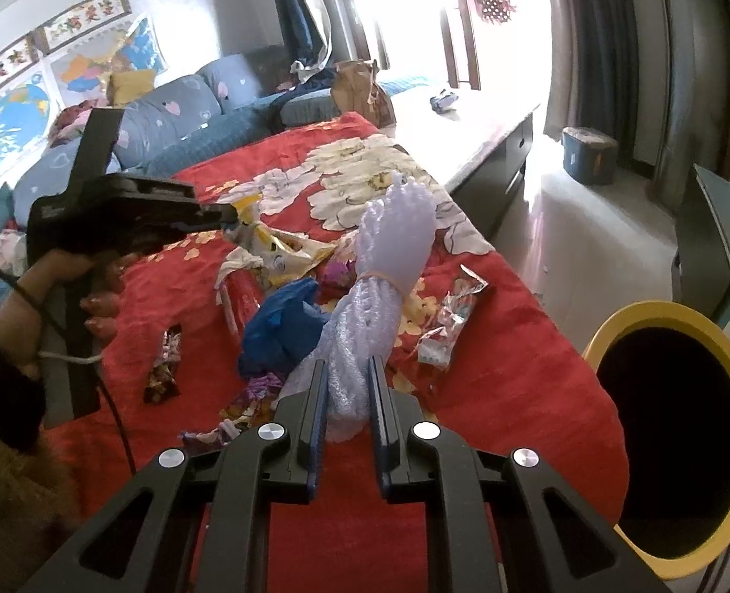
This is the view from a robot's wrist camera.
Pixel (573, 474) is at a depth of 118 mm.
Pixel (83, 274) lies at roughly 144 mm from the camera.
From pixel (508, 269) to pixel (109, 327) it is 279 mm.
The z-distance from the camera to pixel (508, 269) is 230 mm.
